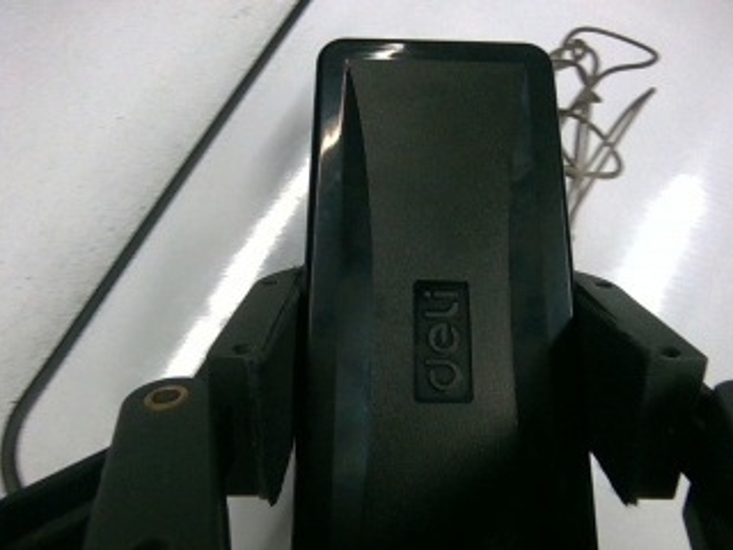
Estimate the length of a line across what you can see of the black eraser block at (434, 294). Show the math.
Actual size ≈ 4.2 cm
Opposite edges: (308, 294), (569, 294)
Size in pixels = 569 − 308 = 261 px
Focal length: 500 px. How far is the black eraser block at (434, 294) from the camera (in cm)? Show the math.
Depth = focal length × actual size ÷ size in pixels = 500 × 4.2 ÷ 261 = 8.0 cm
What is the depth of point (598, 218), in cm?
12.5
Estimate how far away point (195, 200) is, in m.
0.12
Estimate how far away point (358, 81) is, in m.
0.09
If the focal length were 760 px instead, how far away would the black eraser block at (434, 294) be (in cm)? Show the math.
Depth = focal length × actual size ÷ size in pixels = 760 × 4.2 ÷ 261 = 12.2 cm
